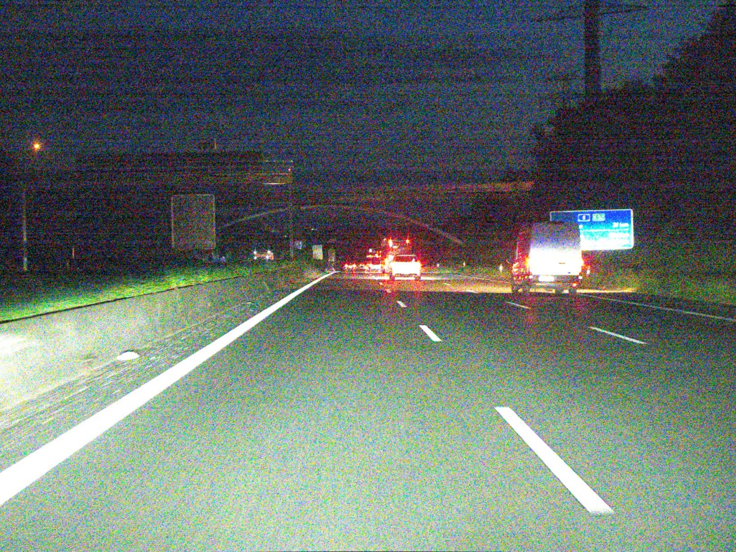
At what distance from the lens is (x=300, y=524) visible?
879 cm

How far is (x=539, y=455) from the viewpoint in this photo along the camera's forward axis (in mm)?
11884

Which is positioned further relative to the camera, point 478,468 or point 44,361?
point 44,361

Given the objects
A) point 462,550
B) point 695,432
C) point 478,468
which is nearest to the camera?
point 462,550

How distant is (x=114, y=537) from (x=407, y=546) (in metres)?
1.58

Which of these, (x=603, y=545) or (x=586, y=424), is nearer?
(x=603, y=545)

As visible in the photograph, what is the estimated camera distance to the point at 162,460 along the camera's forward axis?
37.9 ft

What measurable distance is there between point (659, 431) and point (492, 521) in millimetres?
4926

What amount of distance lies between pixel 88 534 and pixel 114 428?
4.97 metres

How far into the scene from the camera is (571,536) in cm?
856

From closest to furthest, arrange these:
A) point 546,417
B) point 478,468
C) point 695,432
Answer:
point 478,468
point 695,432
point 546,417

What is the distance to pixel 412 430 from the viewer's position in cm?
1345

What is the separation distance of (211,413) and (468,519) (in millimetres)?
5957

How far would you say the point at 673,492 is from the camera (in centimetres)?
1010

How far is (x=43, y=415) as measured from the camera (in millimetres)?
14582

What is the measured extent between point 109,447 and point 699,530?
521 cm

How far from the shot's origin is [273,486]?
1012 cm

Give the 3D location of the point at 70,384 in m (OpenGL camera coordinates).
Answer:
(-3.27, -1.18, -17.28)

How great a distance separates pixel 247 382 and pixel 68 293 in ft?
8.85

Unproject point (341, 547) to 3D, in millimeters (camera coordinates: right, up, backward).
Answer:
(-137, -1390, -8135)

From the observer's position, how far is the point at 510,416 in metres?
14.6

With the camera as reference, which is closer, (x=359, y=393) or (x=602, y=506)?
(x=602, y=506)

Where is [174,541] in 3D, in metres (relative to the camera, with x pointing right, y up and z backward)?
(-1.02, -1.38, -8.28)
